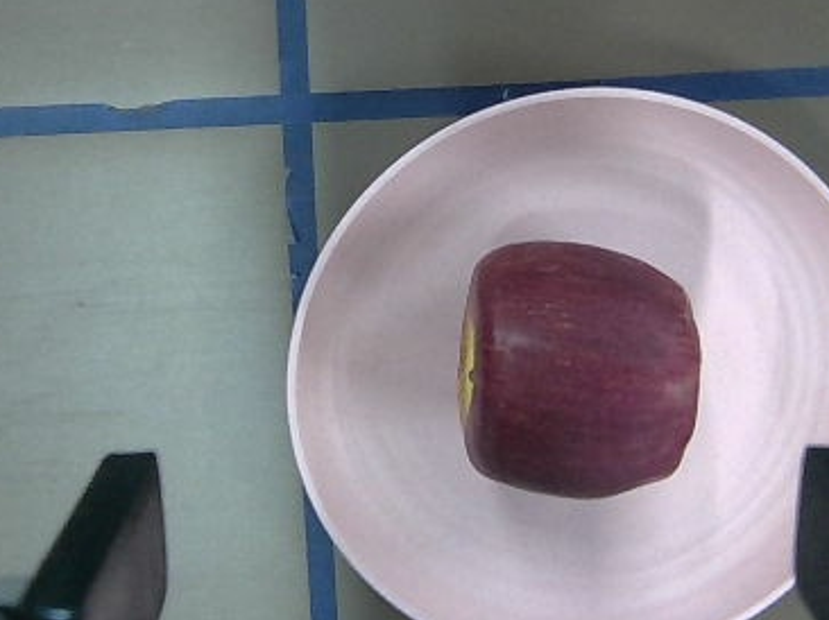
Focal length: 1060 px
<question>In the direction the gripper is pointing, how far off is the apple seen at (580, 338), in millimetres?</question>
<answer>131 millimetres.</answer>
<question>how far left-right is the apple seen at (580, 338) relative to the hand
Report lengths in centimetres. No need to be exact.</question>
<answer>For the apple seen at (580, 338): 3 centimetres to the right.</answer>
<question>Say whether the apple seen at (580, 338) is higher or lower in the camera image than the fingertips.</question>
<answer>In the camera image, the apple seen at (580, 338) appears higher than the fingertips.</answer>
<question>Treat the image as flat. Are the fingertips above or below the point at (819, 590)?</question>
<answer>In the image, the fingertips are above the point at (819, 590).</answer>
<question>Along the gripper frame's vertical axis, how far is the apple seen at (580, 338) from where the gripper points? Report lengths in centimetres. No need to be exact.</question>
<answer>The up/down move of the end effector in its own frame that lines it up with the apple seen at (580, 338) is 2 centimetres down.</answer>
